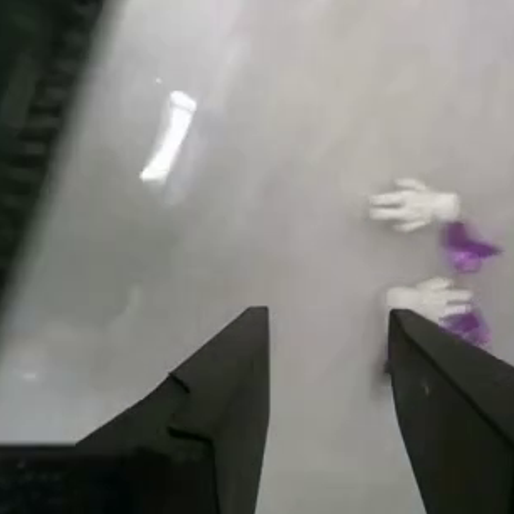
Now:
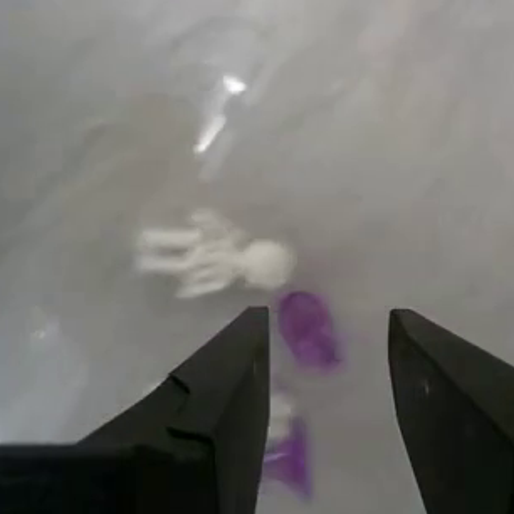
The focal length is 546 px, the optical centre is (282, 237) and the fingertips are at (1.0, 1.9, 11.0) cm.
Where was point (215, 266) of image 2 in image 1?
[421, 211]
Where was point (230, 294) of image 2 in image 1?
[430, 226]
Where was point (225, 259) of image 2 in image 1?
[426, 206]
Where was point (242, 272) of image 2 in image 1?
[436, 213]
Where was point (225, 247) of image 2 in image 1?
[424, 199]
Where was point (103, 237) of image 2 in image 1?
[345, 190]
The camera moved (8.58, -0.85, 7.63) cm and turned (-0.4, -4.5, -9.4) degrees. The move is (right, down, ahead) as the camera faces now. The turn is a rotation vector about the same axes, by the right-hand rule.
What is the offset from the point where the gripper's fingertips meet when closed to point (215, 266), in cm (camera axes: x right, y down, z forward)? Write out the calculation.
Match in image 1: (421, 211)
Lens distortion: small
Without the rotation = (421, 211) rotated by (0.4, 4.5, 9.4) degrees = (470, 234)
Parallax in x = 470 - 215 = 255 px
Pixels from centre = 470 - 282 = 188 px
Depth = (focal length * move right - pixels from centre * move ahead) / parallax = (546 * 8.58 - 188 * 7.63) / 255 = (4684.68 - 1434.44) / 255 = 3250.24 / 255 = 12.7 cm
Right of the camera = (x - centre x) * depth / focal length = (215 - 282) * 12.7 / 546 = -1.6 cm
Down from the camera = (y - centre y) * depth / focal length = (266 - 237) * 12.7 / 546 = 0.7 cm
From the fingertips = (right, down, depth) - fingertips = (-1.6, 0.7, 12.7) - (1.0, 1.9, 11.0) = (-2.6, -1.2, 1.7) cm
Between the fingers? no
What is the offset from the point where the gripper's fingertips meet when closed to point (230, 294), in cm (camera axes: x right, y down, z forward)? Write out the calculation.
Match in image 1: (430, 226)
Lens distortion: small
Without the rotation = (430, 226) rotated by (0.4, 4.5, 9.4) degrees = (477, 250)
Parallax in x = 477 - 230 = 247 px
Pixels from centre = 477 - 282 = 195 px
Depth = (focal length * move right - pixels from centre * move ahead) / parallax = (546 * 8.58 - 195 * 7.63) / 247 = (4684.68 - 1487.85) / 247 = 3196.83 / 247 = 12.9 cm
Right of the camera = (x - centre x) * depth / focal length = (230 - 282) * 12.9 / 546 = -1.2 cm
Down from the camera = (y - centre y) * depth / focal length = (294 - 237) * 12.9 / 546 = 1.3 cm
From the fingertips = (right, down, depth) - fingertips = (-1.2, 1.3, 12.9) - (1.0, 1.9, 11.0) = (-2.2, -0.6, 1.9) cm
Between the fingers? no
